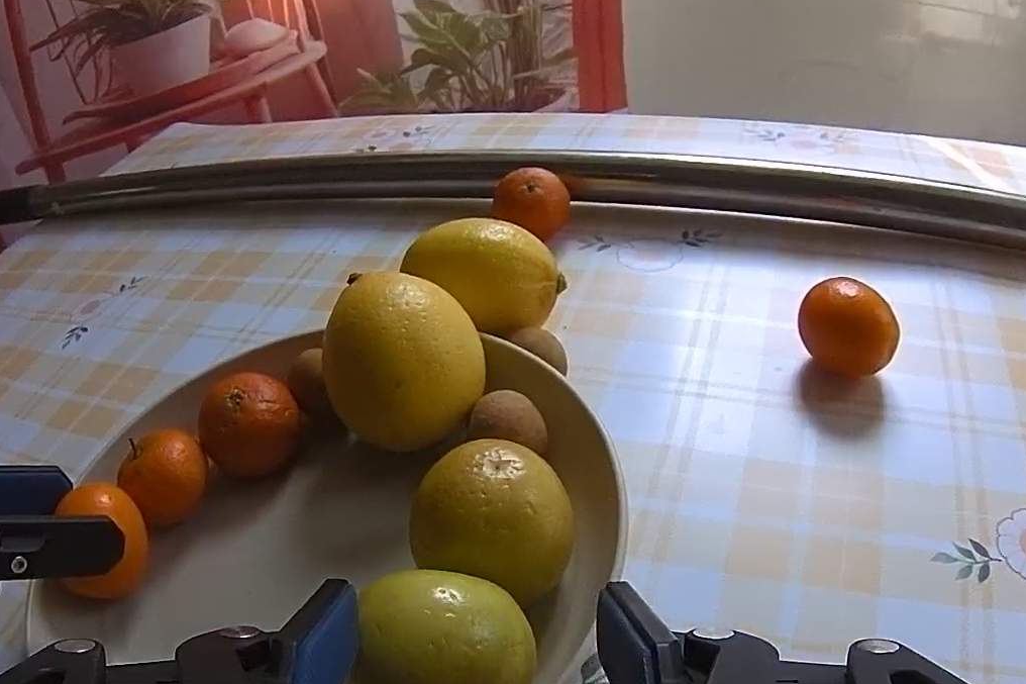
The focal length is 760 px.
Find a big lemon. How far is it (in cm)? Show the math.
Position in the image: (506, 279)
Edge pixels: (434, 227), (548, 314)
Apparent size = √((548 − 434)² + (314 − 227)²) = 143 px
True size ≈ 5.6 cm
Depth = focal length × true size ÷ apparent size = 760 × 5.6 ÷ 143 = 29.8 cm
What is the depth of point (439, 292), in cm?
25.0
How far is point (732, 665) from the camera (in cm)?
8.7
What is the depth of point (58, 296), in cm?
43.8
